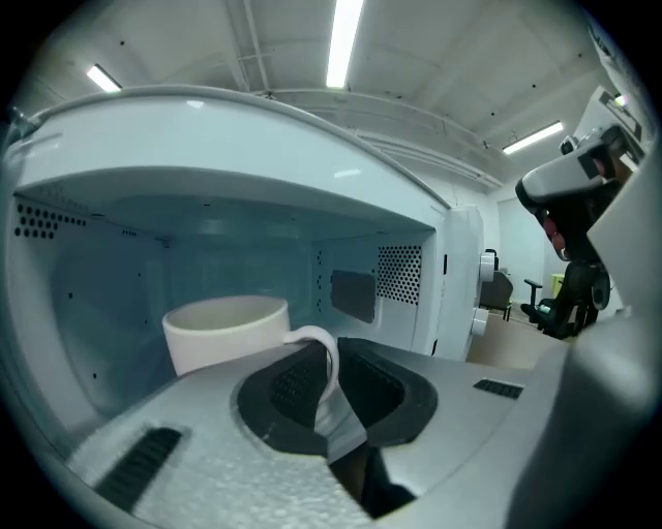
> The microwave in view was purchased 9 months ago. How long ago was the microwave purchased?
9 months ago
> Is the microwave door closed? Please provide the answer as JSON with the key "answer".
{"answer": "no"}
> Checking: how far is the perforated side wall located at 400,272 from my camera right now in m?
Approximately 0.171 meters
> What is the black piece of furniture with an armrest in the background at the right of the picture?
It is an office chair.
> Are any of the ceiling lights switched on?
Yes, the ceiling lights are switched on.
